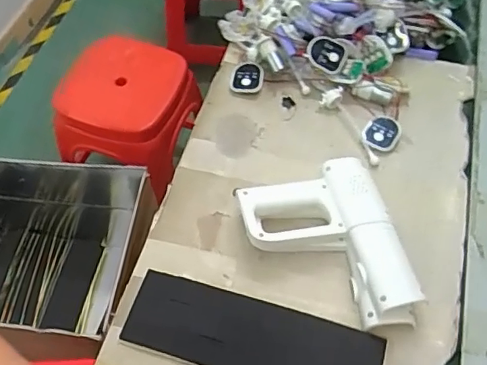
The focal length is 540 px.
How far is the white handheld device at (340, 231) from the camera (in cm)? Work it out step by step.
Edge pixels: (338, 157), (410, 325)
Real size ≈ 22.5 cm
Apparent size = √((410 − 338)² + (325 − 157)²) = 183 px
Depth = focal length × real size / apparent size = 540 × 22.5 / 183 = 66.4 cm
